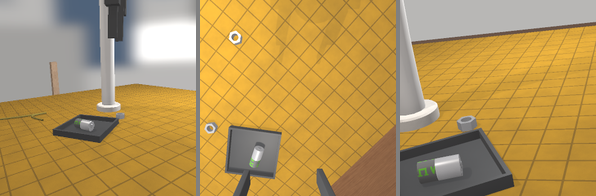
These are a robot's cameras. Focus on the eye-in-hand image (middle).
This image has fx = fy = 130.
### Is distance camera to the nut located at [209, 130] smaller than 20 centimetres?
No

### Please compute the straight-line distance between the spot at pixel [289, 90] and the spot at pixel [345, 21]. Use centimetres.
21.3 centimetres

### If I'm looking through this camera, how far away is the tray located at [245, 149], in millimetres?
343 millimetres

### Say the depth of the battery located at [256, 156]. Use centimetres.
32.2 centimetres

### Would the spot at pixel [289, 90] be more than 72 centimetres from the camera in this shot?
No

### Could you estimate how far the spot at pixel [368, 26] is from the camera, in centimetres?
34.3 centimetres

